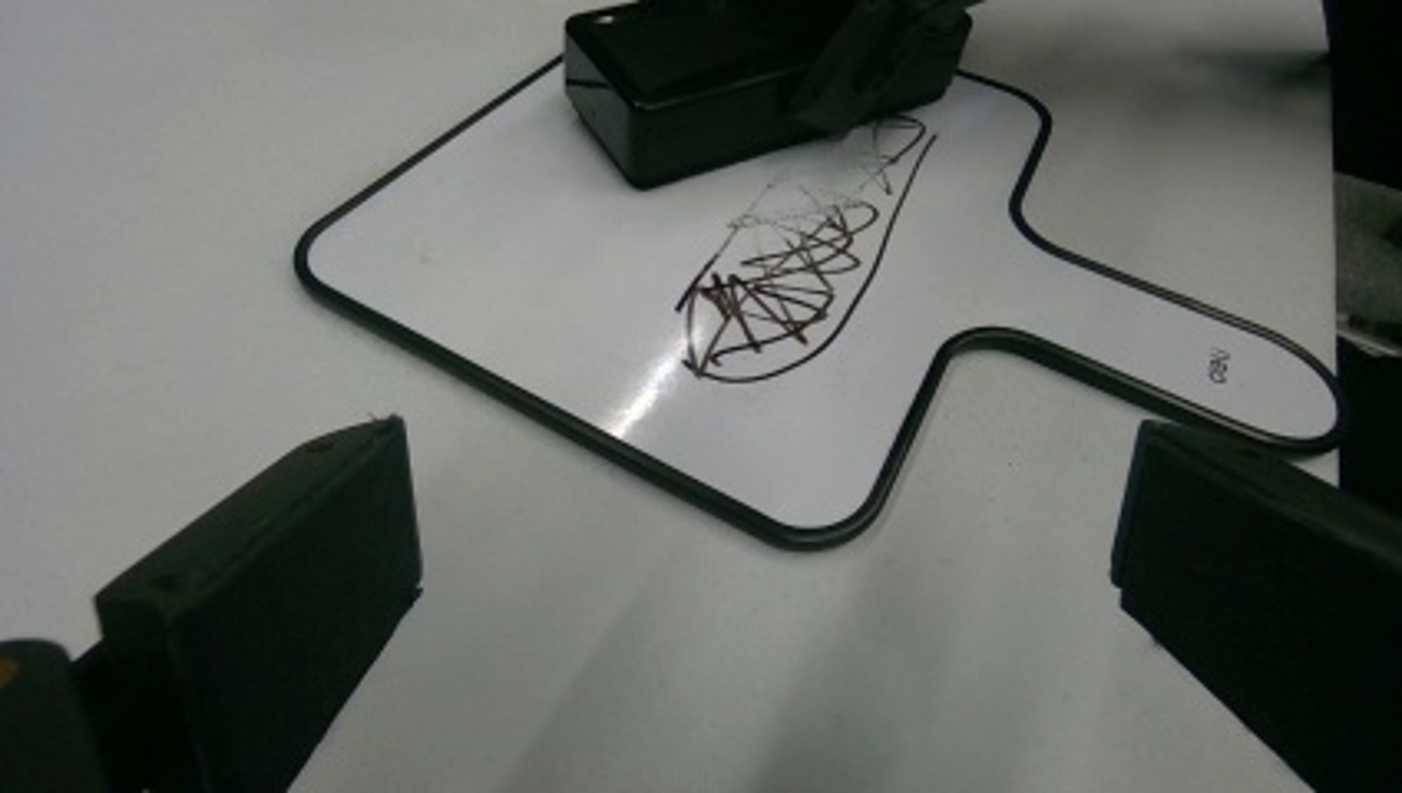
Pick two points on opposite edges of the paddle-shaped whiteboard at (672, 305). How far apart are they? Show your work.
Actual size: about 23.7 cm
Opposite edges: (331, 297), (1233, 319)
Size in pixels = sqrt((1233 - 331)^2 + (319 - 297)^2) = 902 px
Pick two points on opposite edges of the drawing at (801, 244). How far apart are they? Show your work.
Actual size: about 4.2 cm
Opposite edges: (748, 210), (868, 287)
Size in pixels = sqrt((868 - 748)^2 + (287 - 210)^2) = 143 px
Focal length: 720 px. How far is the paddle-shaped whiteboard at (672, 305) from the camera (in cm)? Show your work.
Distance = focal length * actual size / size in pixels = 720 * 23.7 / 902 = 18.9 cm
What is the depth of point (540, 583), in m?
0.140
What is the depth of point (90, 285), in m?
0.180
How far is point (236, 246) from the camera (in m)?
0.192
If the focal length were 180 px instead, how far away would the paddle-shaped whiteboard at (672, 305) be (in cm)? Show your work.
Distance = focal length * actual size / size in pixels = 180 * 23.7 / 902 = 4.7 cm
